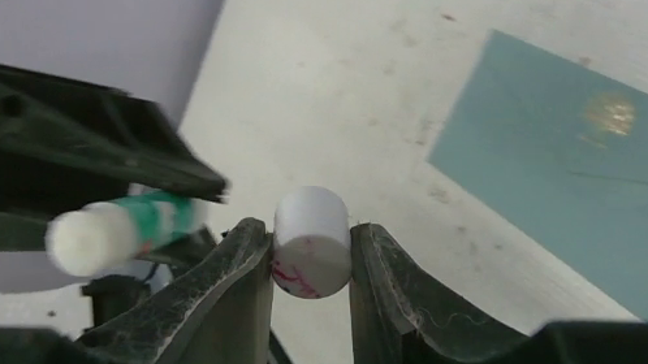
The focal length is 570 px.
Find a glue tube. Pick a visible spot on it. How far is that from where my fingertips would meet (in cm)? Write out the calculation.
Where the fingertips would meet: at (310, 233), depth ≈ 14.9 cm
Glue tube: at (98, 235), depth ≈ 15.5 cm
Ahead = object depth − fingertip depth = 15.5 − 14.9 = 0.6 cm
Right of the fingertips ≈ -5.9 cm
Down from the fingertips ≈ 0.2 cm
Distance = √(ahead² + right² + down²) = √(0.6² + (-5.9)² + 0.2²) = 5.9 cm
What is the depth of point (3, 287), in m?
0.83
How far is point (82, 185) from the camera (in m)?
0.21
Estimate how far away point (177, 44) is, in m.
0.80
